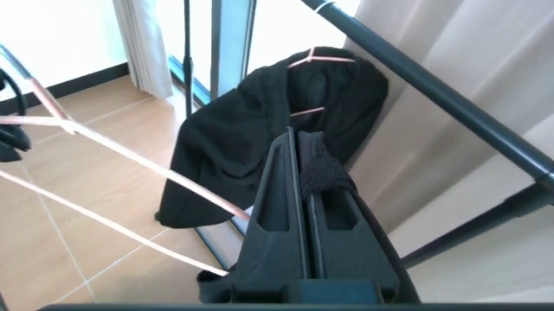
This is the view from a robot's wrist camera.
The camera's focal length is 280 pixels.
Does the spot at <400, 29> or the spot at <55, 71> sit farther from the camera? spot at <55, 71>
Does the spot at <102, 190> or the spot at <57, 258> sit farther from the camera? spot at <102, 190>
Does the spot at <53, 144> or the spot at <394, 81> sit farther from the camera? spot at <53, 144>
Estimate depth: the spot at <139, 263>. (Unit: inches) 45.4
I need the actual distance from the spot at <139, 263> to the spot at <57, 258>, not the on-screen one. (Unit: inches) 12.5
